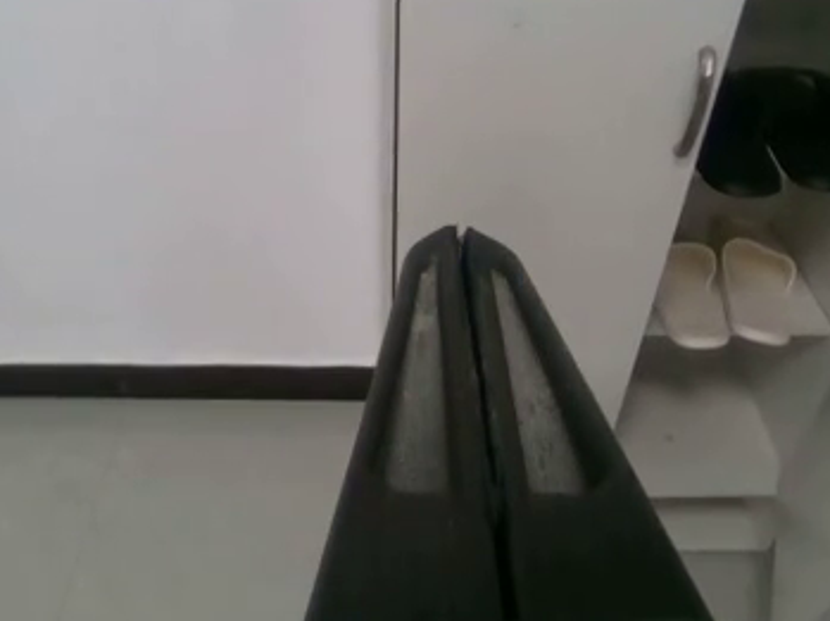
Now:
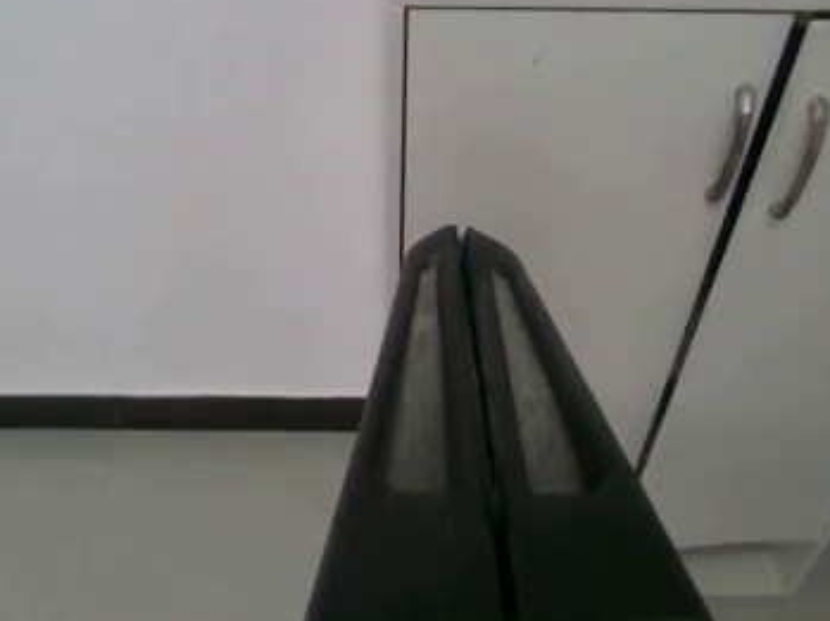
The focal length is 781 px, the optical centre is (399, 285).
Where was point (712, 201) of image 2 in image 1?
[680, 156]
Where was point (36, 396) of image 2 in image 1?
[48, 365]
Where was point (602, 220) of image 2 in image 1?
[580, 176]
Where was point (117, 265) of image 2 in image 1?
[127, 235]
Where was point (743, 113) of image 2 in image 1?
[705, 74]
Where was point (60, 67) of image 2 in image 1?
[75, 43]
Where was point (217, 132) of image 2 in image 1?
[223, 105]
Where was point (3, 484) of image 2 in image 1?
[16, 449]
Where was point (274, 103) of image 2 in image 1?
[277, 78]
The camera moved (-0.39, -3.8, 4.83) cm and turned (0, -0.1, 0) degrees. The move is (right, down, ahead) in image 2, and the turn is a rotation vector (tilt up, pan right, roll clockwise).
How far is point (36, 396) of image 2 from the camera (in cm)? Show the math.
Match in image 1: (48, 365)
Lens distortion: small
Without the rotation = (48, 365) rotated by (0, 0.1, 0) degrees = (50, 365)
Parallax in y = 365 - 396 = -31 px
Pixels from centre = 365 - 285 = 80 px
Depth = (focal length * move down - pixels from centre * move ahead) / parallax = (781 * (-3.8) - 80 * 4.83) / (-31) = (-2967.8 - 386.4) / (-31) = -3354.2 / (-31) = 108.2 cm
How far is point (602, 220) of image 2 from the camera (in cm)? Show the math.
Match in image 1: (580, 176)
Lens distortion: small
Without the rotation = (580, 176) rotated by (0, 0.1, 0) degrees = (581, 176)
Parallax in y = 176 - 220 = -44 px
Pixels from centre = 176 - 285 = -109 px
Depth = (focal length * move down - pixels from centre * move ahead) / parallax = (781 * (-3.8) - (-109) * 4.83) / (-44) = (-2967.8 - (-526.47)) / (-44) = -2441.33 / (-44) = 55.5 cm
